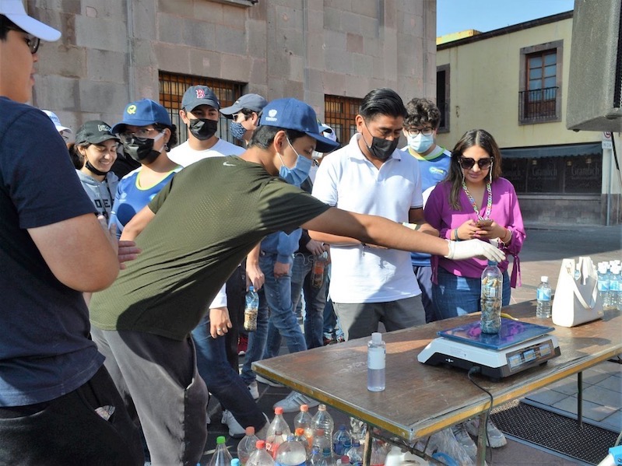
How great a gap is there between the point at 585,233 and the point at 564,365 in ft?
53.9

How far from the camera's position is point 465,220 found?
321cm

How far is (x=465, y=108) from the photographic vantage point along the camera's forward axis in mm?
22339

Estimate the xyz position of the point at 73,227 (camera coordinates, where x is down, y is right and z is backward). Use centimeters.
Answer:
(-1, -56, -123)

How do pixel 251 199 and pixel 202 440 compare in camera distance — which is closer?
pixel 251 199

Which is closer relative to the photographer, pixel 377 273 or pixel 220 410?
pixel 377 273

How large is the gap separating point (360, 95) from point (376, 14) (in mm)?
1598

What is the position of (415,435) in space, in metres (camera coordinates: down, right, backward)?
(0.60, 0.31, -1.56)

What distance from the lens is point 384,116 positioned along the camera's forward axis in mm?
2884

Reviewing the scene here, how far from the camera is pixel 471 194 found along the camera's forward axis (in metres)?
3.27

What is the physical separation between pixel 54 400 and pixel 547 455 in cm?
283

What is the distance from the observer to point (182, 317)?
1.97 meters

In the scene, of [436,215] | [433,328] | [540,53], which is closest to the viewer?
[433,328]

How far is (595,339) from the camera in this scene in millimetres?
2532

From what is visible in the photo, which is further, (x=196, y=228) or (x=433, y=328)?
(x=433, y=328)

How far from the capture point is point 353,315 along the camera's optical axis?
2910 millimetres

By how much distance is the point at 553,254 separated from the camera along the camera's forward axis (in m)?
11.2

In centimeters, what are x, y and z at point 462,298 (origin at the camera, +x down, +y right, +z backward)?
(39, 91, -317)

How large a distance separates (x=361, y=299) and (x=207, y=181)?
1296mm

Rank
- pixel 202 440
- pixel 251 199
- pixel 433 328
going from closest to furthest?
1. pixel 251 199
2. pixel 202 440
3. pixel 433 328

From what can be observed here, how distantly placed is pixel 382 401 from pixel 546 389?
9.18ft

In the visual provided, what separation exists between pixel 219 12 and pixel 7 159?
304 inches

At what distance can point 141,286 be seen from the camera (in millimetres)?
1926
